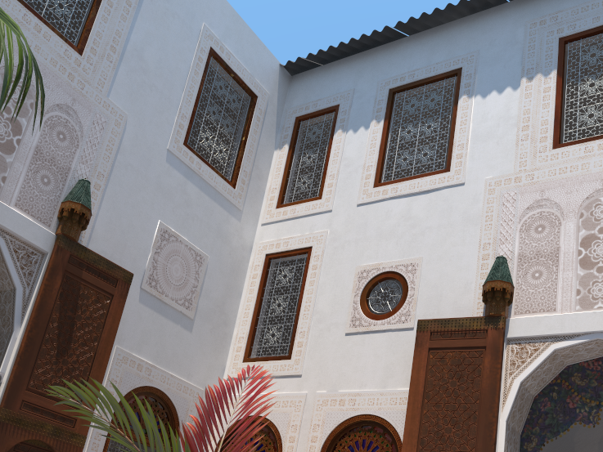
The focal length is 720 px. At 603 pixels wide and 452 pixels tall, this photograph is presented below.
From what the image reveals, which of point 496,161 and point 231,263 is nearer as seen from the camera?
point 496,161

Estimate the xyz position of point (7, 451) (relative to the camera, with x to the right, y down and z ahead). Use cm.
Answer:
(-165, 126, 390)

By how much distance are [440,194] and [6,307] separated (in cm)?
304

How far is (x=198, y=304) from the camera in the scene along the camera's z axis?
5.50 m

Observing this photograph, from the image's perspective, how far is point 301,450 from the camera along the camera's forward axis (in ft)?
15.8

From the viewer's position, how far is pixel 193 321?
17.8ft

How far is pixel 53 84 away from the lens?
4.76 m

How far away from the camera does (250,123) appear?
6.43 m

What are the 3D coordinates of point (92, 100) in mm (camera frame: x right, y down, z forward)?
(-1395, -822, 5007)

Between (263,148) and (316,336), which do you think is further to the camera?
(263,148)

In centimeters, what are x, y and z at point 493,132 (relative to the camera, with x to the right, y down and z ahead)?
(138, -66, 531)

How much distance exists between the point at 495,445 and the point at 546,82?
2.66 meters

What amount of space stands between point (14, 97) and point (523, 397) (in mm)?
3568

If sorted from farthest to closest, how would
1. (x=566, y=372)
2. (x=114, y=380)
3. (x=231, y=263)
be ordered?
1. (x=231, y=263)
2. (x=114, y=380)
3. (x=566, y=372)

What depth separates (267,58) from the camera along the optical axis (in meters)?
6.79

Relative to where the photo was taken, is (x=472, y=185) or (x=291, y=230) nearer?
(x=472, y=185)

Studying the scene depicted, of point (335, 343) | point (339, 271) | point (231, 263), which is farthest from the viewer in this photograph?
point (231, 263)

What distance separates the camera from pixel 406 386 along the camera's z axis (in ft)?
15.1

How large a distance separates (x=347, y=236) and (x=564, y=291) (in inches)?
71.1

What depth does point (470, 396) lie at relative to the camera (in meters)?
4.23

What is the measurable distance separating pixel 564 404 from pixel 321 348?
175cm

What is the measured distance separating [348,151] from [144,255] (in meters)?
1.96

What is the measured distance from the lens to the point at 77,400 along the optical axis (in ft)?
12.9
